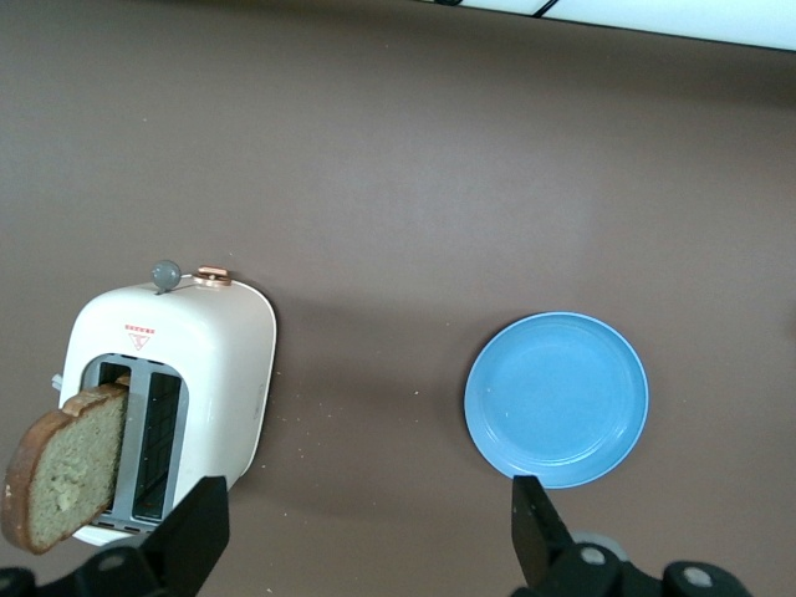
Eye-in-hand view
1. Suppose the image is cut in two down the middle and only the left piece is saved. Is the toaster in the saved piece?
yes
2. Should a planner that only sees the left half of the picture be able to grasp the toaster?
yes
